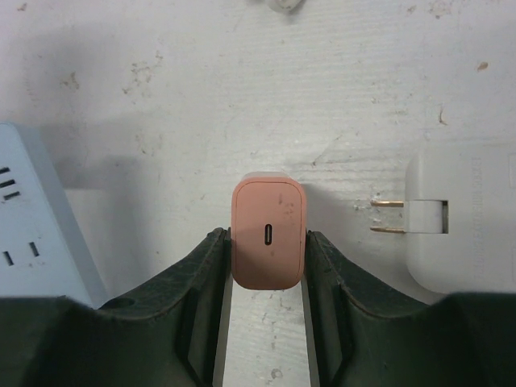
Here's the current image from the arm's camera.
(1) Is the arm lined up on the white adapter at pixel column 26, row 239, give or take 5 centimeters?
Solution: No
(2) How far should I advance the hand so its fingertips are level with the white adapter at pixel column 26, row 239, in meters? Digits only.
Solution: 0.012
